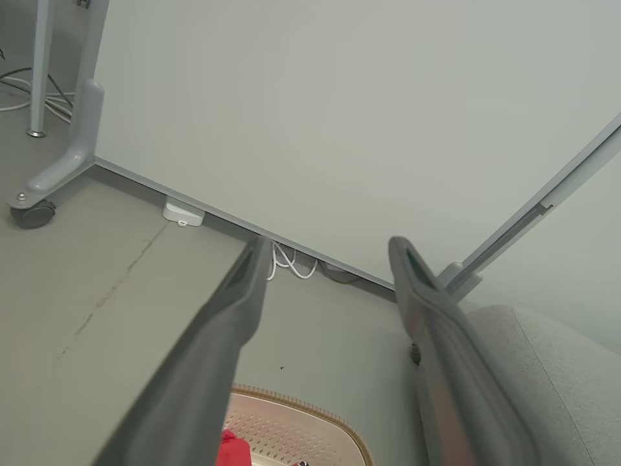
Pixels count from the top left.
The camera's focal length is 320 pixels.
The photo places the spot at pixel (137, 356) at a depth of 0.55 metres.
The photo places the spot at pixel (564, 112) at a depth of 0.59 metres.
The photo places the spot at pixel (0, 92) at a depth of 0.84 metres.
The photo places the spot at pixel (425, 137) at a depth of 0.65 metres.
